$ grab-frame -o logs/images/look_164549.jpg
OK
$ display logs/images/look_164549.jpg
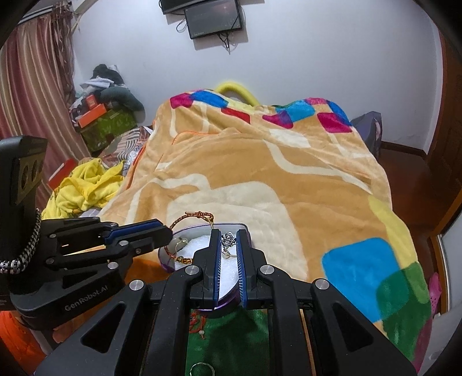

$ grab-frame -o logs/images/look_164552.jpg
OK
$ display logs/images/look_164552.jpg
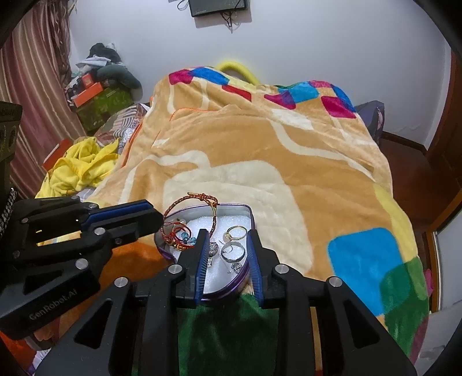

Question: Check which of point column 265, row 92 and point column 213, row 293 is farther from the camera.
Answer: Point column 265, row 92

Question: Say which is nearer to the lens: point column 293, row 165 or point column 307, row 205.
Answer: Point column 307, row 205

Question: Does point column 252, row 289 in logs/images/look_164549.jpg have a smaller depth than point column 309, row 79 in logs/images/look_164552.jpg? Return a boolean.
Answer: True

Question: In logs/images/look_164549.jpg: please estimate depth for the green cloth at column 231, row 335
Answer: 0.120 metres

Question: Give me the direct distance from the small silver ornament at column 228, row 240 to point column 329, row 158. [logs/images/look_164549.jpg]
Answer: 0.378 metres

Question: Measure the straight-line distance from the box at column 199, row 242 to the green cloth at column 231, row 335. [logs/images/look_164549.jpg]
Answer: 0.112 metres

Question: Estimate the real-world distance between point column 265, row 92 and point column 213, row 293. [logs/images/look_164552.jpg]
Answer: 0.708 metres

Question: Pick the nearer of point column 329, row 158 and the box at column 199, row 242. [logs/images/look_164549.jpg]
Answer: The box at column 199, row 242

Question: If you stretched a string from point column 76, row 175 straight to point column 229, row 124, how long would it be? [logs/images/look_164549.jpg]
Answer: 0.602 metres

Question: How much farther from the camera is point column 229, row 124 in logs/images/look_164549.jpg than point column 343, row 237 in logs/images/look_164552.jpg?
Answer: 0.351 metres

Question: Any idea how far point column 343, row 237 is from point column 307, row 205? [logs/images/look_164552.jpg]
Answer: 0.058 metres

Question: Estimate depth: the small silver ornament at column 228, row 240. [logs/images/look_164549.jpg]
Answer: 0.189 metres

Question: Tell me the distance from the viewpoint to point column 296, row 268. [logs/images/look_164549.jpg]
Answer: 0.164 metres

